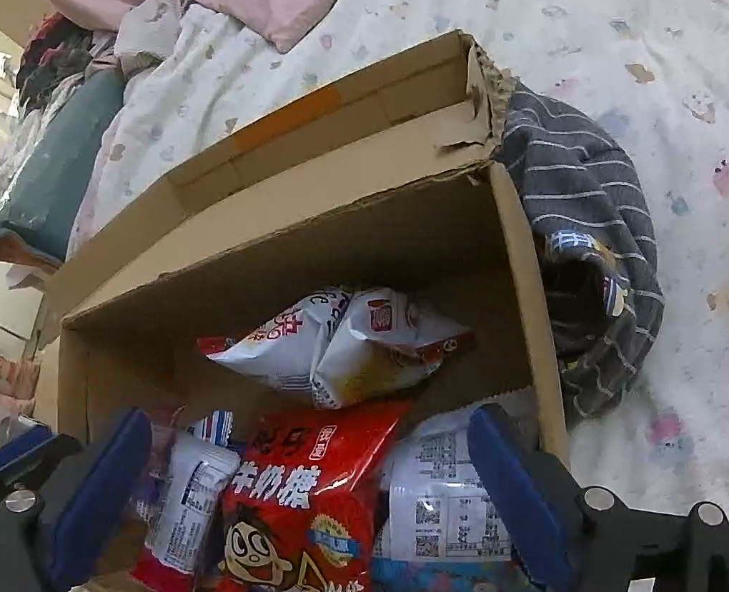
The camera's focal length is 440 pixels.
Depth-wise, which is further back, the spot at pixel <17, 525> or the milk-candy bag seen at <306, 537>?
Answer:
the milk-candy bag seen at <306, 537>
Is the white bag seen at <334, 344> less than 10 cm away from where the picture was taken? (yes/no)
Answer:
no
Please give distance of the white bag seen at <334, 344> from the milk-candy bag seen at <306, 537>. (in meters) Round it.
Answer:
0.08 m
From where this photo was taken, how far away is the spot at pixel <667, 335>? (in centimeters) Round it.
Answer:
19 cm
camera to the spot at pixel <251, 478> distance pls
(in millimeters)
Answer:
196 mm
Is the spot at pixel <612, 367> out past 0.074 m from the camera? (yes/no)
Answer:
yes
